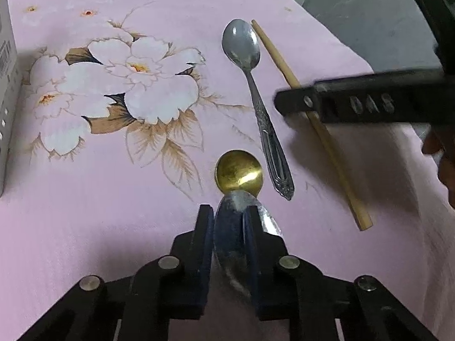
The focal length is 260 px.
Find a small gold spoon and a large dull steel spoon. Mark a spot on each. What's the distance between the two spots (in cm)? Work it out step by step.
Small gold spoon: pixel (239, 172), depth ≈ 14.0 cm
Large dull steel spoon: pixel (234, 202), depth ≈ 12.1 cm
Difference across the image ≈ 1.3 cm
Depth difference = 14.0 − 12.1 = 1.9 cm
Straight-line distance = √(difference across the image² + depth difference²) = √(1.3² + 1.9²) = 2.3 cm
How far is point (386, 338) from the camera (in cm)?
4.3
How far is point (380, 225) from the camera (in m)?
0.152
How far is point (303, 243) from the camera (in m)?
0.131
